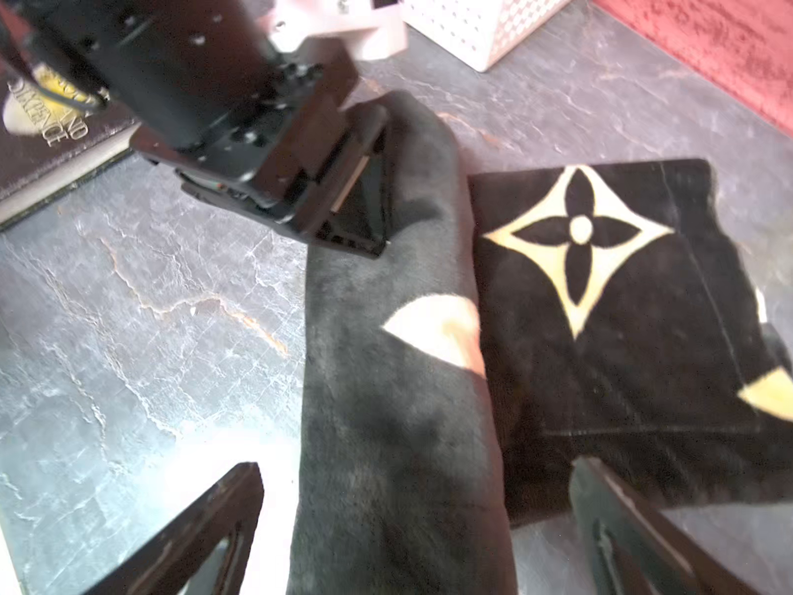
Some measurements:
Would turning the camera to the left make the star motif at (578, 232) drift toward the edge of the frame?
Yes
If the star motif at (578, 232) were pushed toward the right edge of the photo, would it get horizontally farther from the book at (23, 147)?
Yes
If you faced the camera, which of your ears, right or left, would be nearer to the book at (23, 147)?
Right
